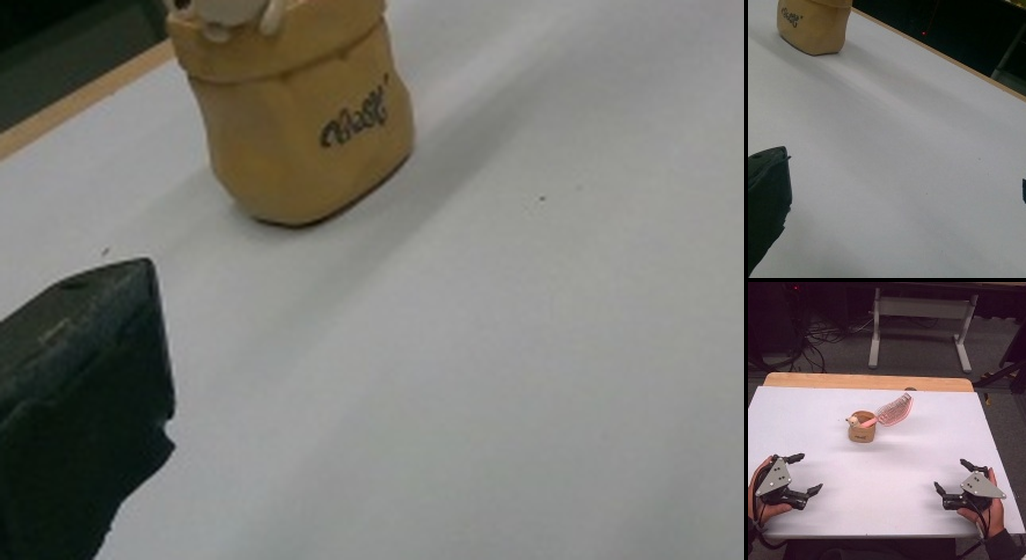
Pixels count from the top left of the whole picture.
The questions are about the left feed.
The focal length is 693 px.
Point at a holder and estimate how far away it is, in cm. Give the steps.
Position in the image: (297, 94)
Opposite edges: (197, 102), (391, 38)
Apparent size = √((391 − 197)² + (102 − 38)²) = 204 px
Real size ≈ 7.4 cm
Depth = focal length × real size ÷ apparent size = 693 × 7.4 ÷ 204 = 25.1 cm
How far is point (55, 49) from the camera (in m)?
1.628
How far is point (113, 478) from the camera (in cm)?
8.1
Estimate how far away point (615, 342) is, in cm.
19.6
